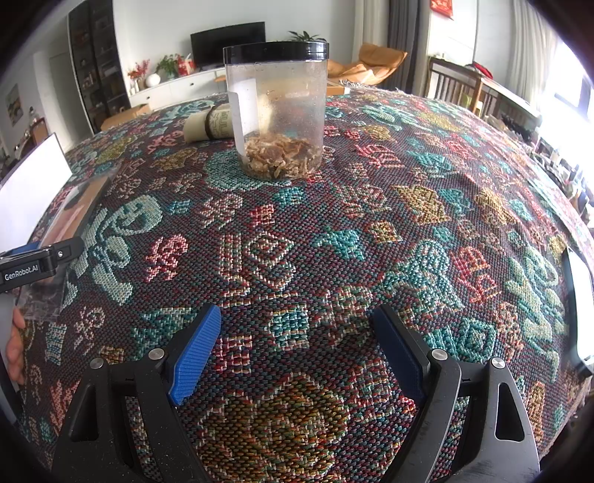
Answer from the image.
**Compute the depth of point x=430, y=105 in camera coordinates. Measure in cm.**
It's 43.2 centimetres away.

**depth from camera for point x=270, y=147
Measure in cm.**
Maybe 17.2 centimetres.

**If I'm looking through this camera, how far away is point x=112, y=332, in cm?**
The depth is 10.7 centimetres.

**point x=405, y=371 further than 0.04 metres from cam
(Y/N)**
Y

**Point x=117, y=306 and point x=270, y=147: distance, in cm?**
Somewhere around 16.7 centimetres.

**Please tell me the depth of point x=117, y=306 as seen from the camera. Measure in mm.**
Maybe 119 millimetres.

